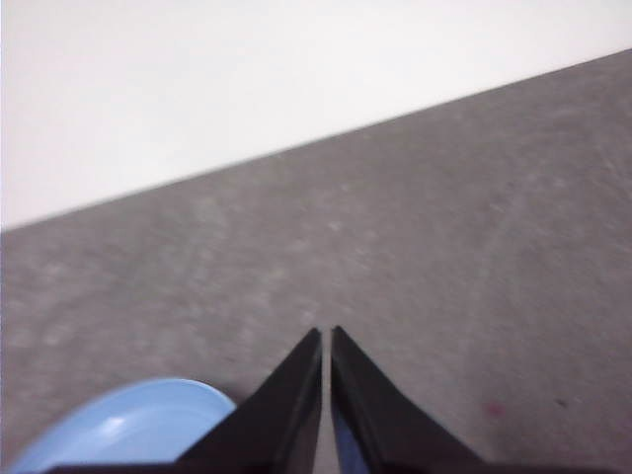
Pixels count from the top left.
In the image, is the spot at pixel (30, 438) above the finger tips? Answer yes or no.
No.
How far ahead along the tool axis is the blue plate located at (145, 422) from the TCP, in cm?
Close to 15.6 centimeters.
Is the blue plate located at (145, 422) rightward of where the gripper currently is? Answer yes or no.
no
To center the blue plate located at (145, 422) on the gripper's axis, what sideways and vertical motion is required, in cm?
Go 13.3 centimeters to the left and 17.8 centimeters down.
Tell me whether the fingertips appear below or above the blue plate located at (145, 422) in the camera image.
In the camera image, the fingertips are above the blue plate located at (145, 422).
